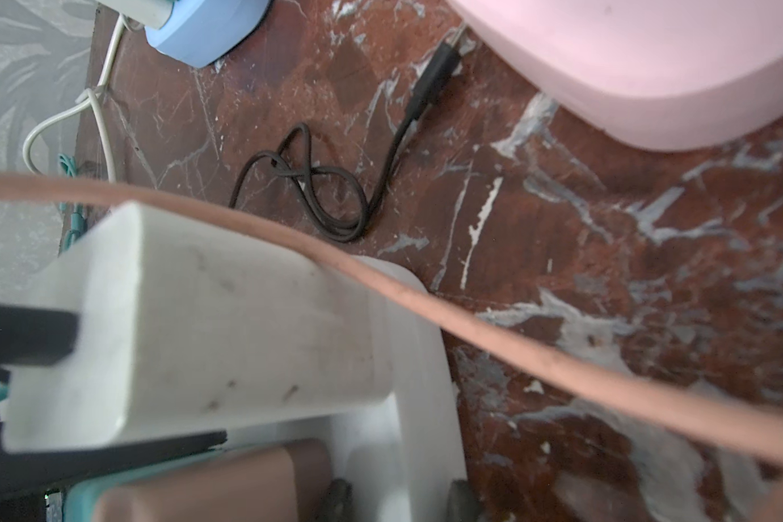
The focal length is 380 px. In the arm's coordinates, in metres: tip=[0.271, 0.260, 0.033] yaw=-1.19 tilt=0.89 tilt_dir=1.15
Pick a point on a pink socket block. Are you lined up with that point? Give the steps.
Pink socket block: at (680, 54)
Spot straight below the gripper: (391, 497)
Offset right in the image ≈ 0.063 m
Offset up in the image ≈ 0.078 m
Image right, in the arm's axes = (cos(yaw), sin(yaw)) = (cos(-1.19), sin(-1.19)) = (0.372, -0.928)
Image up, in the arm's axes = (-sin(yaw), cos(yaw)) = (0.928, 0.372)
Move = offset right · image right + offset up · image up = 0.063 · (0.372, -0.928) + 0.078 · (0.928, 0.372) = (0.096, -0.029) m
Target = tip + move = (0.271, 0.260) + (0.096, -0.029) = (0.367, 0.231) m
Length of the move = √(0.096² + (-0.029)²) = 0.100 m
Lined up (within 0.02 m)? 0.100 ≥ 0.02, so no
